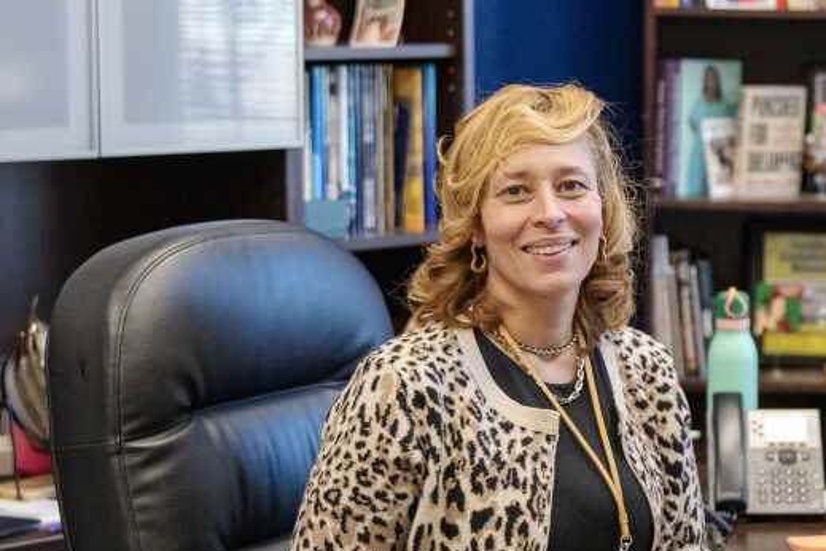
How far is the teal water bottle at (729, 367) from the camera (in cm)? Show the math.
Edges: (734, 287), (707, 429)
Actual size ≈ 22.6 cm
Apparent size = √((734 − 707)² + (429 − 287)²) = 145 px
Focal length ≈ 2240 px
Depth = focal length × actual size ÷ apparent size = 2240 × 22.6 ÷ 145 = 349.1 cm
